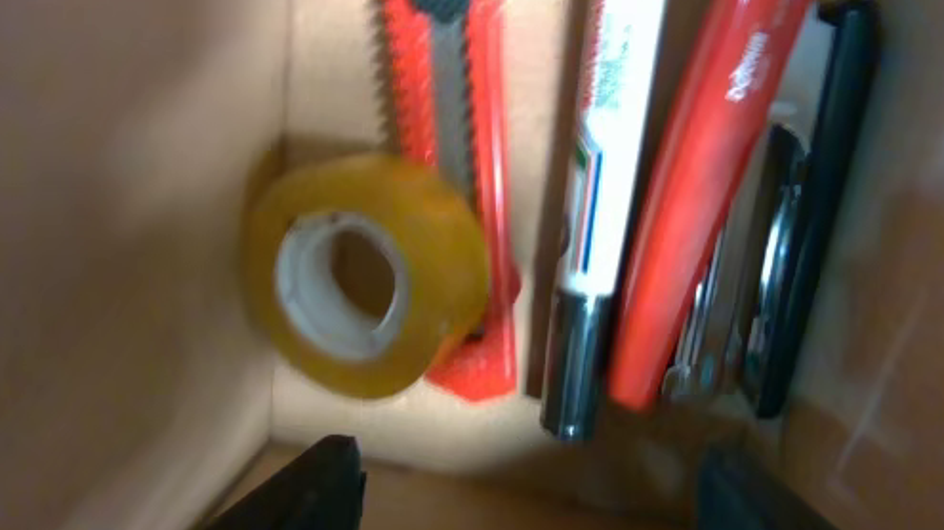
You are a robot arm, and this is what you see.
(1) Using the camera on the wrist, should the hand be nudged up or down to point right at the yellow tape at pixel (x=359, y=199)?
Solution: up
(2) In the direction the gripper is pointing, how far off is the yellow tape? Report lengths in centimeters.
Solution: 5cm
(3) How far to the left or right of where the gripper is pointing is the yellow tape? Report lengths in centimeters.
Solution: 3cm to the left
